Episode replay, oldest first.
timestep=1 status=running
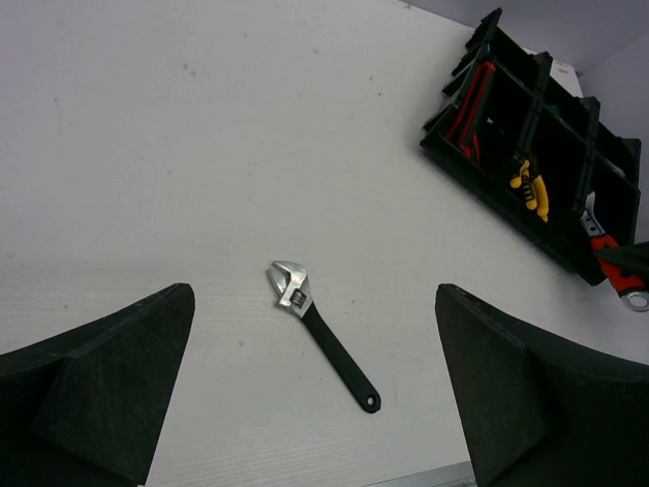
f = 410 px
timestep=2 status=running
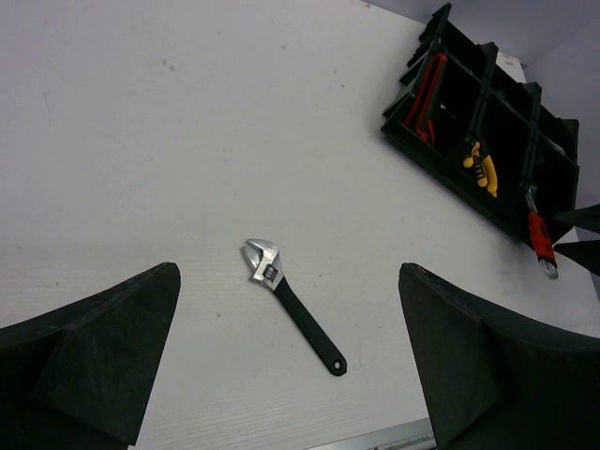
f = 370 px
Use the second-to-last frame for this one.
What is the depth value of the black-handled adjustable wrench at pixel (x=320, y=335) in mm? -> roughly 421 millimeters
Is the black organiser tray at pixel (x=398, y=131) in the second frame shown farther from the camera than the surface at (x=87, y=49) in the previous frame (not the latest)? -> yes
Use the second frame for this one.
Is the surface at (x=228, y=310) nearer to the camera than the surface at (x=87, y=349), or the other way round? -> the surface at (x=87, y=349)
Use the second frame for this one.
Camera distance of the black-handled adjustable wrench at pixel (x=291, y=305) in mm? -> roughly 418 millimeters
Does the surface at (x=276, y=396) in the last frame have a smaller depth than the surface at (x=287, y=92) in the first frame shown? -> yes
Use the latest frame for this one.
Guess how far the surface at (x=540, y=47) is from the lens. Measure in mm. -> roughly 844 millimeters
